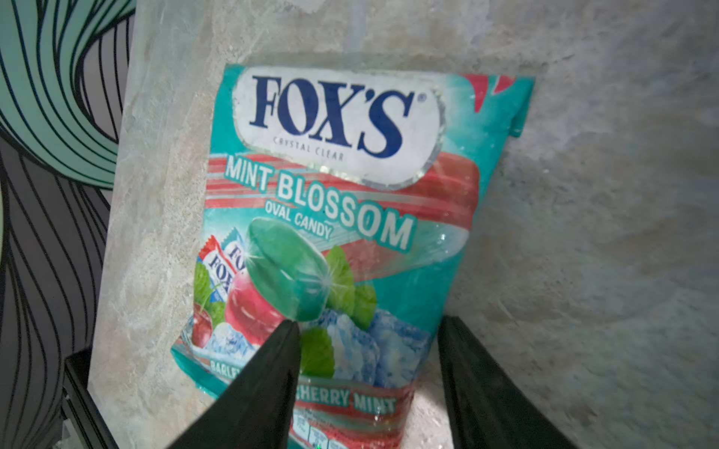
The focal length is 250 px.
**Question:** The teal candy bag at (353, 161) within 40 millimeters of the fingers' ends?
**Answer:** no

